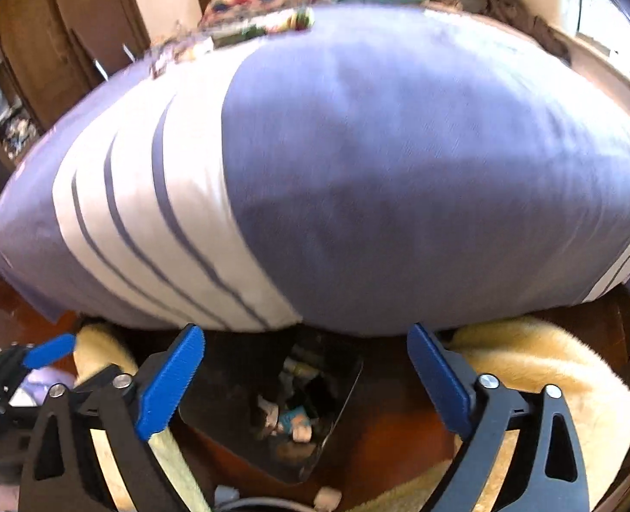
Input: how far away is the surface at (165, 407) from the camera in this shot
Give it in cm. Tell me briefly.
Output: That's 6.6 centimetres.
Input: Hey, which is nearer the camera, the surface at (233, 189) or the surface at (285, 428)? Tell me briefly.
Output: The surface at (233, 189) is nearer the lens.
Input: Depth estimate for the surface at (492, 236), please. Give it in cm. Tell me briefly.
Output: 13.9 centimetres, roughly.
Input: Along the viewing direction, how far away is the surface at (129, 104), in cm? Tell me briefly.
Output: It's roughly 18.8 centimetres from the lens.
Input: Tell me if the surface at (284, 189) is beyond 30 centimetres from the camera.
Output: Nope.
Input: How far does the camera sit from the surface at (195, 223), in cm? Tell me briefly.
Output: The surface at (195, 223) sits about 15.3 centimetres away.
